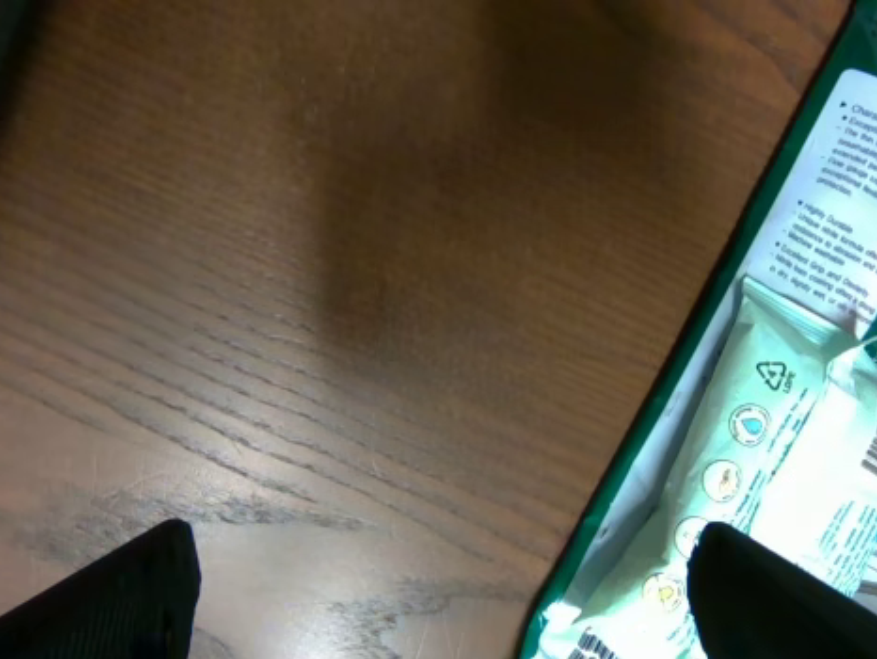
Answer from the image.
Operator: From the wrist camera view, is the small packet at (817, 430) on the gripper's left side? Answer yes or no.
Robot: no
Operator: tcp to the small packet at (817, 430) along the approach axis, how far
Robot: 85 mm
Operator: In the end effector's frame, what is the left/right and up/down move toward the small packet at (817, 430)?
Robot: right: 117 mm; down: 35 mm
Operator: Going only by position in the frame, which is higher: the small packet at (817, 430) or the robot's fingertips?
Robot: the small packet at (817, 430)
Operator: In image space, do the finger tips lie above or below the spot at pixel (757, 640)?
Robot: above
